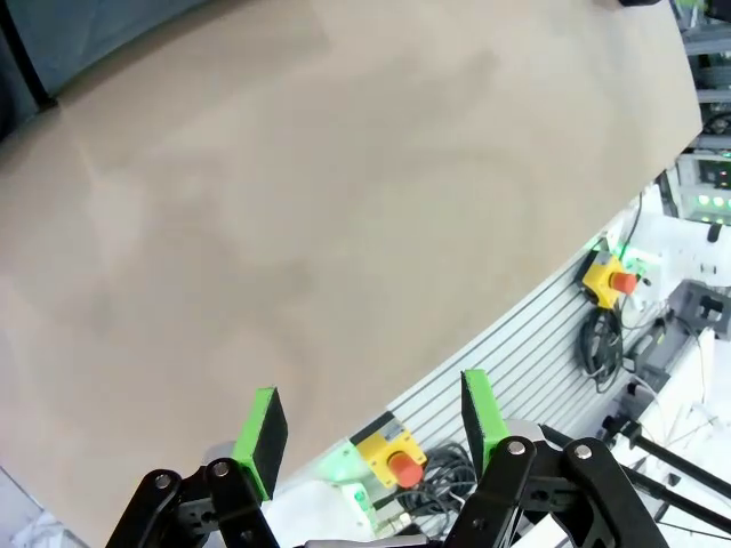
farther from camera (the spot at (521,284) vs the red button located at (394,460)) = red button located at (394,460)
farther from camera (the spot at (337,333) vs the spot at (681,208)) = spot at (681,208)
farther from camera (the spot at (115,111) vs the spot at (506,73)) = spot at (506,73)
farther from camera (the spot at (306,39) vs the spot at (495,380)) = spot at (495,380)
the red button located at (394,460) ↔ the spot at (506,73) distance (cm) = 50.3
